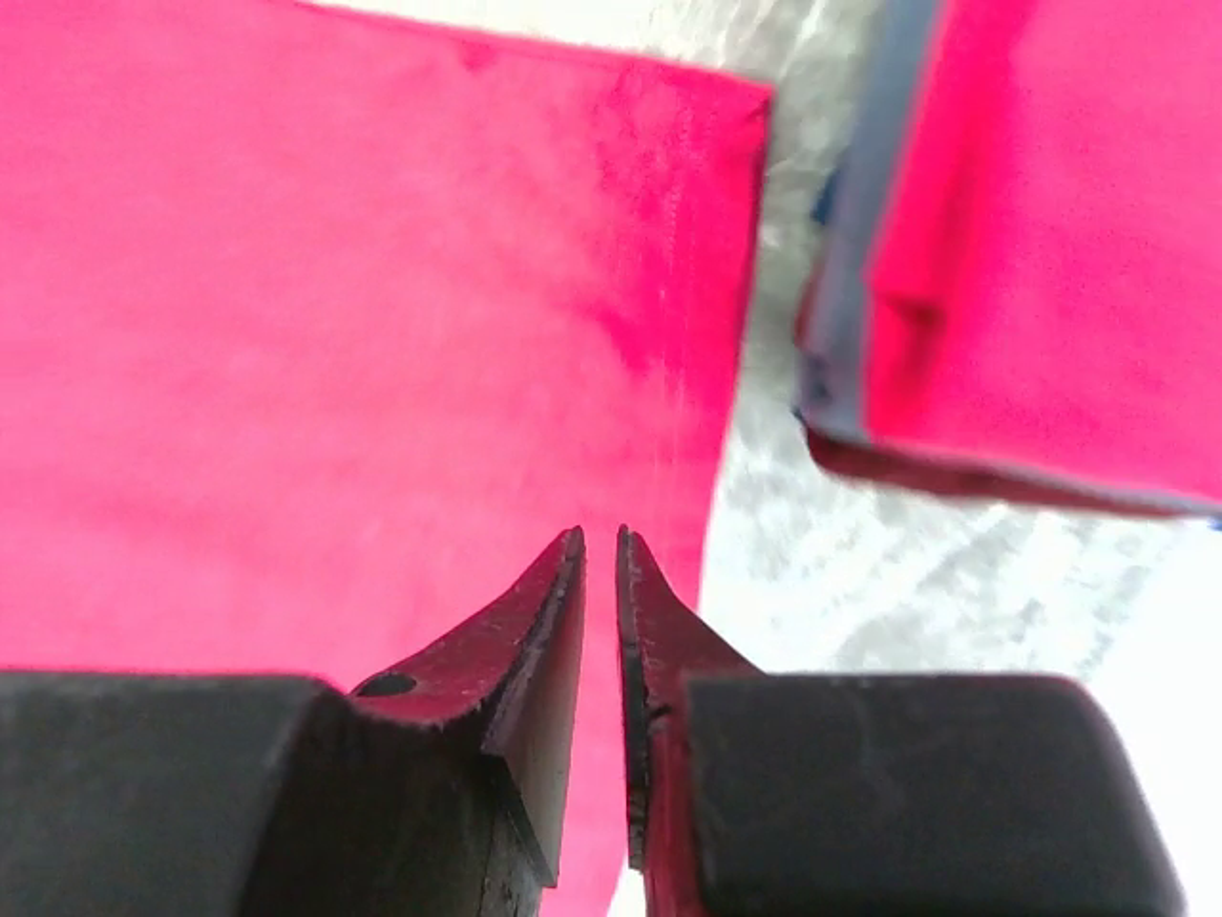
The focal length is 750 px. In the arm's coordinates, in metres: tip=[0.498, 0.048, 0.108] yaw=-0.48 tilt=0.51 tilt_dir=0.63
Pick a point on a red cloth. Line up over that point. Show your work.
Red cloth: at (375, 297)
Spot straight below the gripper: (540, 395)
Gap right in the picture ≈ -0.044 m
Gap up in the picture ≈ 0.033 m
Picture right, in the arm's axes = (cos(yaw), sin(yaw)) = (cos(-0.48), sin(-0.48)) = (0.887, -0.462)
Picture up, in the arm's axes = (-sin(yaw), cos(yaw)) = (0.462, 0.887)
Move = gap right · picture right + gap up · picture up = -0.044 · (0.887, -0.462) + 0.033 · (0.462, 0.887) = (-0.024, 0.050) m
New position = tip + move = (0.498, 0.048) + (-0.024, 0.050) = (0.474, 0.098) m
Distance to move = √((-0.024)² + 0.050²) = 0.055 m
Lined up before moving (within 0.02 m)? 0.055 ≥ 0.02, so no
